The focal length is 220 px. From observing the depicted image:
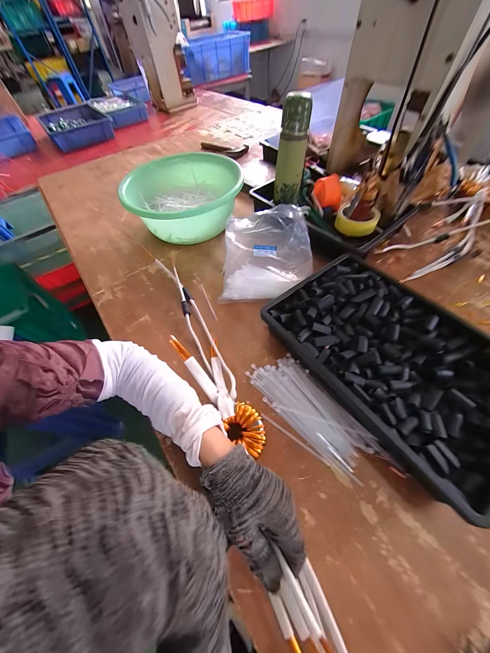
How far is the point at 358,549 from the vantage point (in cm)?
26.6

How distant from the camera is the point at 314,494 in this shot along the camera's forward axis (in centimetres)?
29.8

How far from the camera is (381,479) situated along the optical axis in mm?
301

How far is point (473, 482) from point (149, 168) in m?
0.90

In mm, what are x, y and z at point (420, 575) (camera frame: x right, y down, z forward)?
(200, 283, 250)

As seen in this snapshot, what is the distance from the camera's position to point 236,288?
0.48 m

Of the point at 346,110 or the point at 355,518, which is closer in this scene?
the point at 355,518

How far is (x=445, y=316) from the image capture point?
14.45 inches

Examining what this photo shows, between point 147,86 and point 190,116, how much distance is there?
388 mm

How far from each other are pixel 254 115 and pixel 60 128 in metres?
0.96

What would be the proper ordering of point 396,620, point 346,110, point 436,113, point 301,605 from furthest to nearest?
point 346,110 > point 436,113 > point 396,620 > point 301,605

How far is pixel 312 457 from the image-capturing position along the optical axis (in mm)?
320

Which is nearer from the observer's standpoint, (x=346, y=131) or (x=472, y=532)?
(x=472, y=532)

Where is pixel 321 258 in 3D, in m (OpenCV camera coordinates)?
(0.190, -0.171, 0.548)

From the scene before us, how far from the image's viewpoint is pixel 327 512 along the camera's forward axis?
28.6 cm

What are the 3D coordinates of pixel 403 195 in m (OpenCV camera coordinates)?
(0.357, -0.295, 0.494)

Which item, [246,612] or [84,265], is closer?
[246,612]

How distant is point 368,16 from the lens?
0.48 metres

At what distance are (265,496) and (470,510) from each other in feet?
0.72

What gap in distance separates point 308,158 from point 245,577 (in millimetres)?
950

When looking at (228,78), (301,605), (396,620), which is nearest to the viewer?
(301,605)

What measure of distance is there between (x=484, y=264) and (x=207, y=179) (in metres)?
0.74

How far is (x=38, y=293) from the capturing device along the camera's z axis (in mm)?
1085
